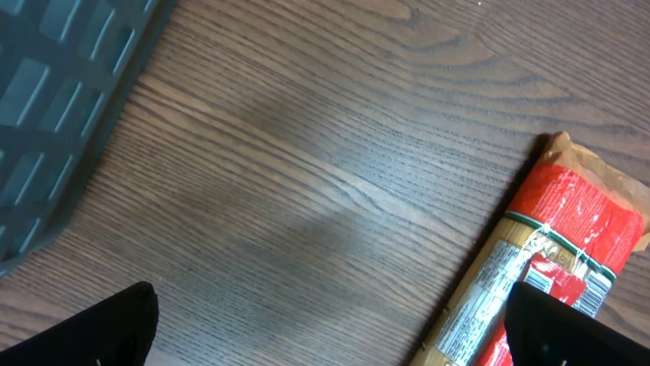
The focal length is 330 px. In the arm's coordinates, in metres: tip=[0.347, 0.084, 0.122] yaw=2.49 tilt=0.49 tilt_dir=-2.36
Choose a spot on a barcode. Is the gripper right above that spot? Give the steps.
Barcode: at (587, 304)
Where the gripper would land: (310, 238)
Error right in the picture ≈ 0.173 m
Error up in the picture ≈ -0.038 m
Picture right, in the arm's axes = (cos(yaw), sin(yaw)) = (cos(2.49), sin(2.49)) = (-0.795, 0.606)
Picture up, in the arm's axes = (-sin(yaw), cos(yaw)) = (-0.606, -0.795)
Move = error right × picture right + error up × picture up = 0.173 × (-0.795, 0.606) + (-0.038) × (-0.606, -0.795) = (-0.115, 0.135) m
Goal = tip + move = (0.347, 0.084) + (-0.115, 0.135) = (0.232, 0.219) m
Distance to move = √((-0.115)² + 0.135²) = 0.177 m
Lined up (within 0.02 m)? 0.177 ≥ 0.02, so no
